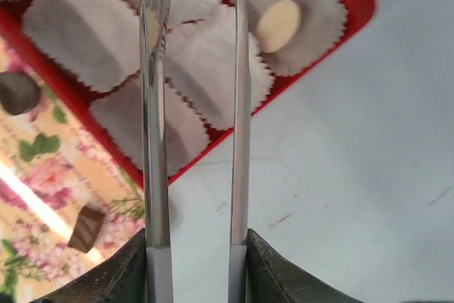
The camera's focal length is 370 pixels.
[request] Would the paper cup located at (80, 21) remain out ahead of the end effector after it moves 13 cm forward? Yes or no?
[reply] yes
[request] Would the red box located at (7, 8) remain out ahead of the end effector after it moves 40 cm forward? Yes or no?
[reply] no
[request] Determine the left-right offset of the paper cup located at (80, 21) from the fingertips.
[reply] left: 9.1 cm
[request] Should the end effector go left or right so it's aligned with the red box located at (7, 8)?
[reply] left
